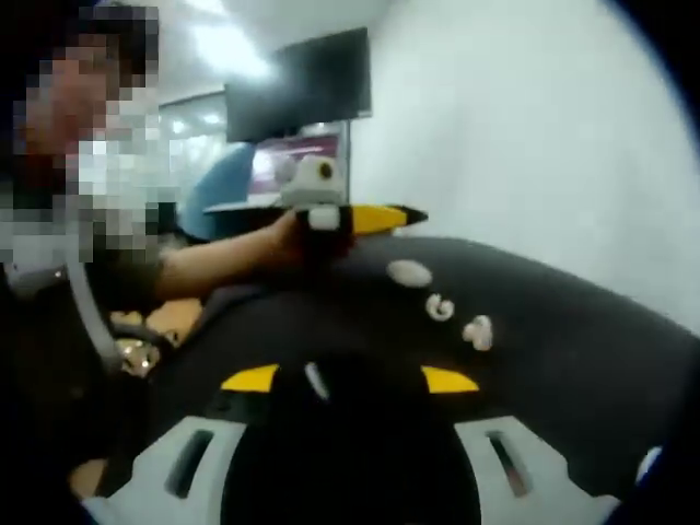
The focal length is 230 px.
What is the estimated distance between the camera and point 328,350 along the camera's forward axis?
168 mm

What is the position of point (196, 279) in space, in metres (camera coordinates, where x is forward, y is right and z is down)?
(0.269, -0.213, 0.020)

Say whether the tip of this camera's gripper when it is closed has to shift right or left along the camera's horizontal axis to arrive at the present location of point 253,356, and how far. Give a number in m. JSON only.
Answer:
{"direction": "left", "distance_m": 0.086}

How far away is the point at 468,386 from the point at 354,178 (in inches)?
87.18

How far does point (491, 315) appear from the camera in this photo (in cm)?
21.4

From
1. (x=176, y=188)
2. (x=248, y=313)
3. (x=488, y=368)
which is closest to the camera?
(x=488, y=368)

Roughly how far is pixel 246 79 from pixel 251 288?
92.9 centimetres

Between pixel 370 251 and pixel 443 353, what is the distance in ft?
1.251

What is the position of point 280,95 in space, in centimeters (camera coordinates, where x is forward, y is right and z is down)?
(64.5, -25.4, -61.0)

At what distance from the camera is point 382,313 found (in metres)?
0.230

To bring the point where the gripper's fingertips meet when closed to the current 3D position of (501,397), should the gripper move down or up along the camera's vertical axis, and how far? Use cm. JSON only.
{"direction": "down", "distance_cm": 2.8}

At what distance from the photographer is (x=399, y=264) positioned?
314mm

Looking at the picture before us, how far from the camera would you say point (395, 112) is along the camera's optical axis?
1168 millimetres

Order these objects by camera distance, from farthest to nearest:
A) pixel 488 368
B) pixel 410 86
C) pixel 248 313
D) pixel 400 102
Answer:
pixel 400 102
pixel 410 86
pixel 248 313
pixel 488 368

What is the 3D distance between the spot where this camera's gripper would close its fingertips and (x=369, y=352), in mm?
38

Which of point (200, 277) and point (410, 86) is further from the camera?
point (410, 86)

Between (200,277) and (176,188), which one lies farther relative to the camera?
(176,188)

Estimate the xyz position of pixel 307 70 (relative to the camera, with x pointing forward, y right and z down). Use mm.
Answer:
(575, -147, -663)

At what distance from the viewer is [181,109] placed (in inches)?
72.78

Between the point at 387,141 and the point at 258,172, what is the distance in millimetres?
911

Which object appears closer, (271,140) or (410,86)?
(271,140)

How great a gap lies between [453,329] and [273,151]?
85.2 cm

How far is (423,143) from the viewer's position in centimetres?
96.7

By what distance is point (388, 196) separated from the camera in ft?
4.698

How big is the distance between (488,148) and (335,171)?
2.049 ft

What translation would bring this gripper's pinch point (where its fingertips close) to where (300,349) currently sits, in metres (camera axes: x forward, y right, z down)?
(0.041, -0.051, 0.010)

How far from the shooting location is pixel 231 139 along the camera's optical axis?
0.776 meters
